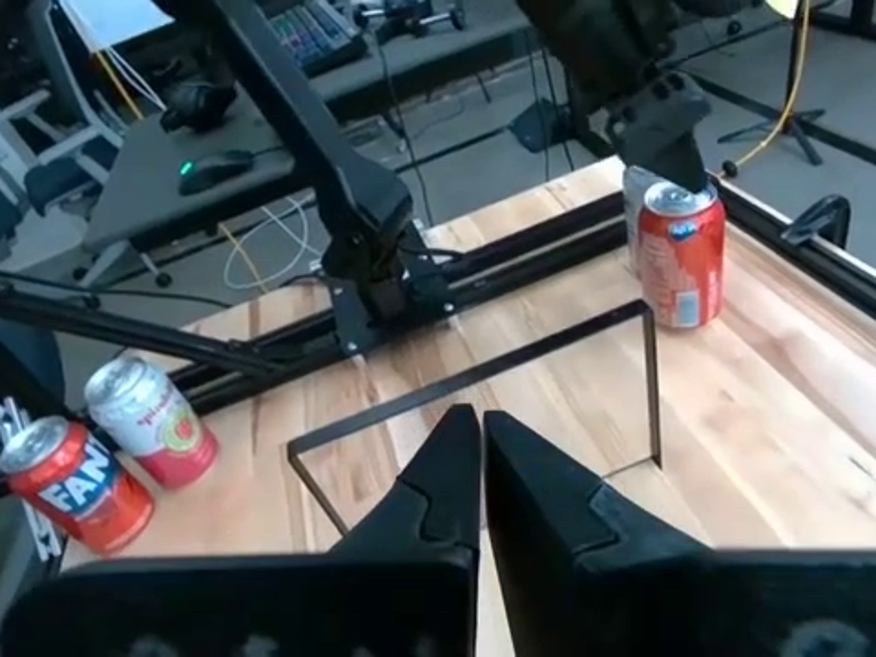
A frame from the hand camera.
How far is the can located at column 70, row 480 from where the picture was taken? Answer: I'd say 18.1 inches.
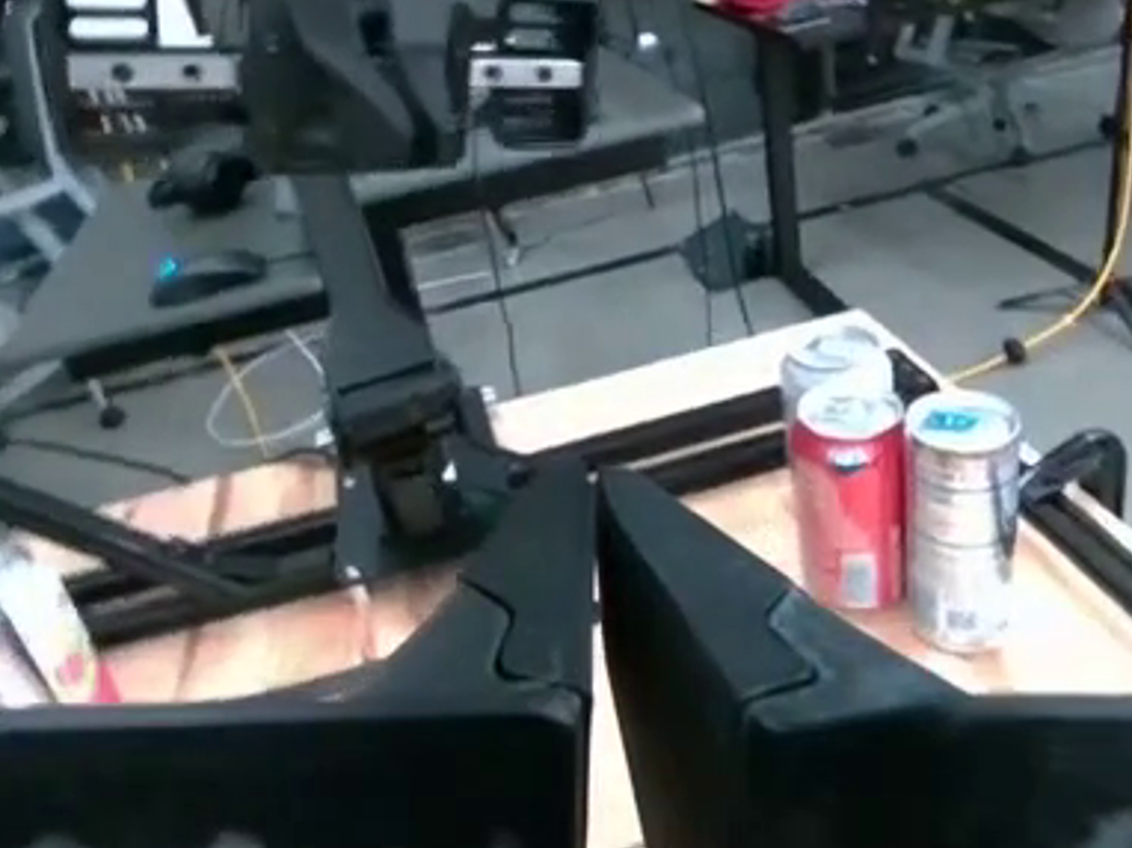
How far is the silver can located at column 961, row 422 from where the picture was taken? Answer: I'd say 18.6 inches.
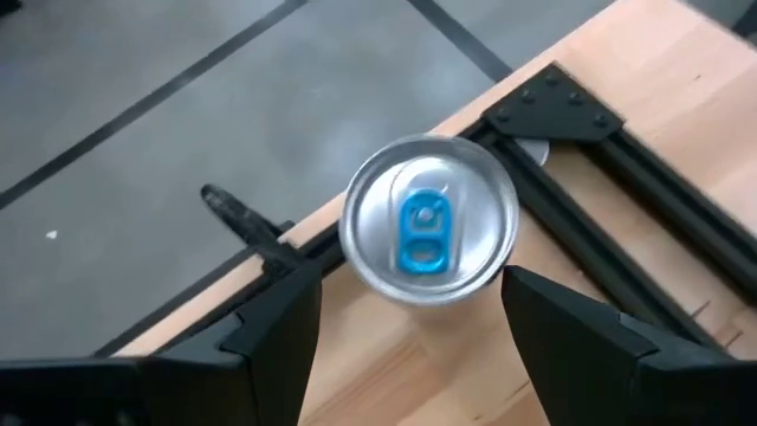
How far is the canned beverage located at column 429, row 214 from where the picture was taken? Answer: I'd say 4.4 inches.
